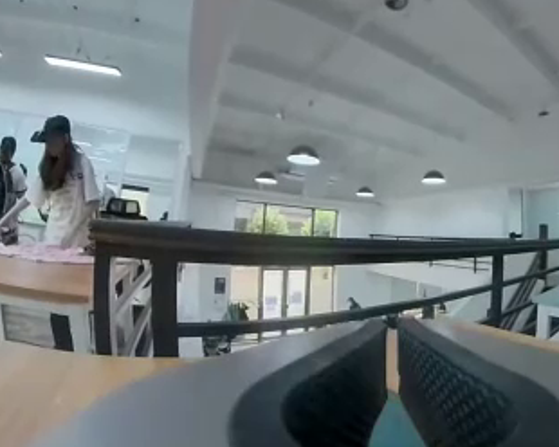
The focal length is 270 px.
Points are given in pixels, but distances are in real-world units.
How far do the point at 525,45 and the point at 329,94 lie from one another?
11.454 feet

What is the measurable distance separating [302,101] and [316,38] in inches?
69.15

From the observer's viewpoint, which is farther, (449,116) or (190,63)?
(449,116)

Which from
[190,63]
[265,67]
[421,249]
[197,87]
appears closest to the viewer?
[421,249]

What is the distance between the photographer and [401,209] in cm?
666.4

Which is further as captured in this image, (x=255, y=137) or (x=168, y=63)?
(x=255, y=137)

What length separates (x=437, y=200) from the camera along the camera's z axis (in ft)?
19.737

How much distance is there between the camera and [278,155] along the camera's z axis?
7.527 m

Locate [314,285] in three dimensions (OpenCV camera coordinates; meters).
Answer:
(0.876, 1.668, 7.399)

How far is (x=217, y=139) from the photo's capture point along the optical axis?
7.391m

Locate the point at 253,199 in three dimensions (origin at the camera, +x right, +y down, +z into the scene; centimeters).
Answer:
(-69.1, -62.8, 751.3)

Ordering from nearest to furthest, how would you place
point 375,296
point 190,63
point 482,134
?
point 190,63 < point 482,134 < point 375,296

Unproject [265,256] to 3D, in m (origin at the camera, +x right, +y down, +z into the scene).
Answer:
(-0.036, 0.087, 0.751)

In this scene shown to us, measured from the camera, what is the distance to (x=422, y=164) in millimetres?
6634

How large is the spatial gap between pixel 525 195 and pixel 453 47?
417.3 centimetres

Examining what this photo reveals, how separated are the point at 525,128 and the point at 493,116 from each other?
0.948m

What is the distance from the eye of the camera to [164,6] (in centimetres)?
326.2

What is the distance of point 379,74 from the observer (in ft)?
13.235

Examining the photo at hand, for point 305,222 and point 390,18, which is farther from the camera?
point 305,222

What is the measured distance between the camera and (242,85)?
5043 millimetres

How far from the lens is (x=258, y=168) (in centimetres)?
750.8

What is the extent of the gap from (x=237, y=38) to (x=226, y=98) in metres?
1.713

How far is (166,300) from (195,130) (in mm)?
3776
